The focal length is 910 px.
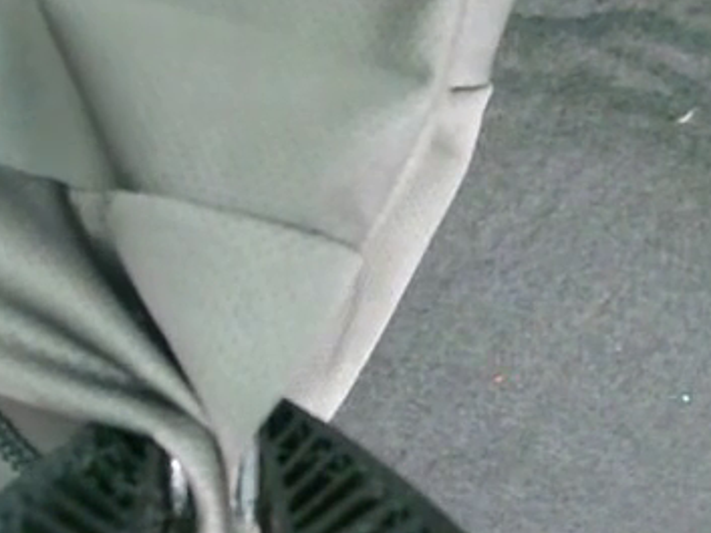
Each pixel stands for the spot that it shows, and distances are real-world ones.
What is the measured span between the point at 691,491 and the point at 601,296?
59 millimetres

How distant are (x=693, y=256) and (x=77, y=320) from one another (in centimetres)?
13.0

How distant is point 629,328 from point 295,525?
0.121 meters

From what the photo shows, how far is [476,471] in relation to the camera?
0.719ft

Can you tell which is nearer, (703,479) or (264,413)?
(264,413)

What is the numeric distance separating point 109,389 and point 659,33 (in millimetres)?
119

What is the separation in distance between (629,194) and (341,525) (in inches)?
4.42

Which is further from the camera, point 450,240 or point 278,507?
point 450,240

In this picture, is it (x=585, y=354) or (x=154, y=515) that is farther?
(x=585, y=354)

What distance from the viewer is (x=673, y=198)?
7.39 inches

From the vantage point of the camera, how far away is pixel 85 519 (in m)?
0.097

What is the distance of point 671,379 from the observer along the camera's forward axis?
0.208m

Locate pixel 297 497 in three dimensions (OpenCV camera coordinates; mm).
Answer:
(-7, 27, 105)

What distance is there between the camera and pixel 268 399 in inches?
4.82

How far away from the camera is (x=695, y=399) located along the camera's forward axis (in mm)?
210

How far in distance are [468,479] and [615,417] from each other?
37 mm

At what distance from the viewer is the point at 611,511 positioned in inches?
8.86

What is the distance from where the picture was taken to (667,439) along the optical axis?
21.5cm

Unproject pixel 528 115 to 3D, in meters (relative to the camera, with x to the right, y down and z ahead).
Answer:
(0.033, -0.029, 0.179)

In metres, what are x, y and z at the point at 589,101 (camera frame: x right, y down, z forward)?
(0.044, -0.032, 0.178)

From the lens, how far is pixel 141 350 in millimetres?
120
